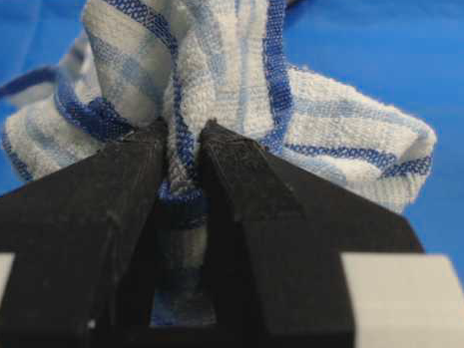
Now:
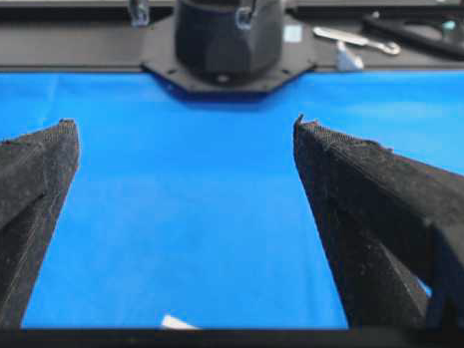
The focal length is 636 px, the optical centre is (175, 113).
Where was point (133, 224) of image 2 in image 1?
hidden
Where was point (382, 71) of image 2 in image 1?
out of view
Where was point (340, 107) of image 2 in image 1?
[362, 26]
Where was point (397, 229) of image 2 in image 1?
on the gripper
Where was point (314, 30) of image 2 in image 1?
out of view
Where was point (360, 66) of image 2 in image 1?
out of view
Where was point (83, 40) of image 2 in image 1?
out of view
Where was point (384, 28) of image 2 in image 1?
out of view
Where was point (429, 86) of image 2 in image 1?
out of view
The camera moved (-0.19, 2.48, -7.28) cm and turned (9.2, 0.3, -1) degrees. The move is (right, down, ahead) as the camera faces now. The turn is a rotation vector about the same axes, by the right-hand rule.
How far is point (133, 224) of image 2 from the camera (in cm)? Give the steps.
In image 1: hidden, so can't triangulate
Depth ≈ 54.1 cm
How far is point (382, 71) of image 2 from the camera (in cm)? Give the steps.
In image 1: out of view, so can't triangulate
Depth ≈ 72.6 cm
